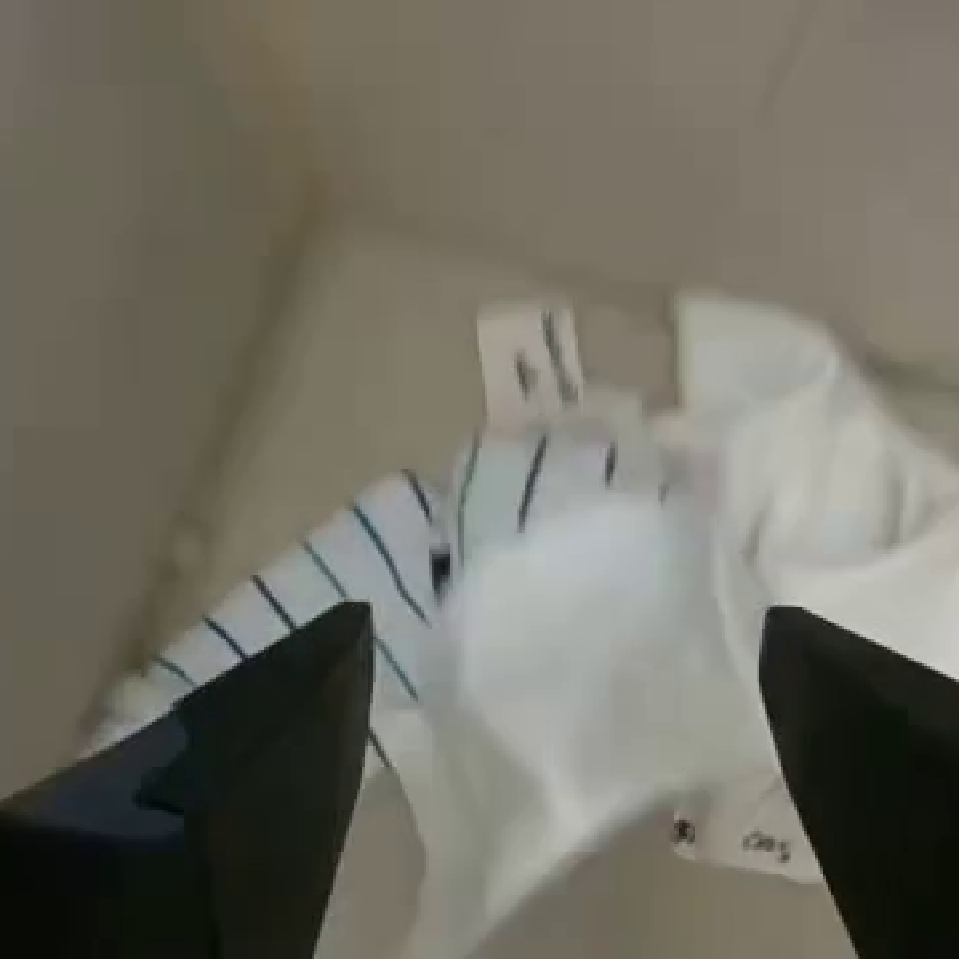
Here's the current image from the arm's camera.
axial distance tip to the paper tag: 21 cm
